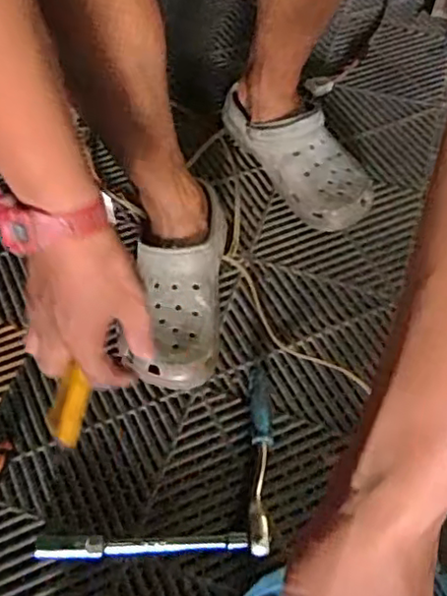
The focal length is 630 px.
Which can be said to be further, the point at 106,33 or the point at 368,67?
the point at 368,67

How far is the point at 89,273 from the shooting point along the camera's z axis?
0.446 metres

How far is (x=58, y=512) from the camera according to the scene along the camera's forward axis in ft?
2.066

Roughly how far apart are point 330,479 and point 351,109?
0.610 m

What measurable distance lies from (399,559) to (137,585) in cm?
39.9

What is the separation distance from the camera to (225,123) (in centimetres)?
94.5

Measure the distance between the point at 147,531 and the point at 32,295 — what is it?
0.292m

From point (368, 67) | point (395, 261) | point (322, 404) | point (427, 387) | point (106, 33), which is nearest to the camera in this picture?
point (427, 387)

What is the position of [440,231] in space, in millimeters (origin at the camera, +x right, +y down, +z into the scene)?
(79, -24, 239)

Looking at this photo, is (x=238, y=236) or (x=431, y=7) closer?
(x=238, y=236)

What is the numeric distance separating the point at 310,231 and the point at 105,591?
51.2 centimetres

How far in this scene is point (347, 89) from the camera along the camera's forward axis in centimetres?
103.5

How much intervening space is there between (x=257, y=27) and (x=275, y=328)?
1.190 ft

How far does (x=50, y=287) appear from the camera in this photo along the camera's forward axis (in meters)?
0.460

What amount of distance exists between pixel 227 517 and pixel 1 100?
0.464 meters

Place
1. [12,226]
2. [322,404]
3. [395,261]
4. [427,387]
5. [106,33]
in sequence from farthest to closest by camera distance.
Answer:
[395,261], [322,404], [106,33], [12,226], [427,387]

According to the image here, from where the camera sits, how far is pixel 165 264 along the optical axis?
2.313 feet

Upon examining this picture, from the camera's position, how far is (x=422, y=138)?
38.52 inches

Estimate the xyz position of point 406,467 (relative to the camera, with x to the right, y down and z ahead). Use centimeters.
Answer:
(7.4, 6.9, 26.1)

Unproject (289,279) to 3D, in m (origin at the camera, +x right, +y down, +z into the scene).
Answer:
(0.084, -0.023, 0.813)

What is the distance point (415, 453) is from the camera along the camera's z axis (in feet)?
0.846

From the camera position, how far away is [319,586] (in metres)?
0.280
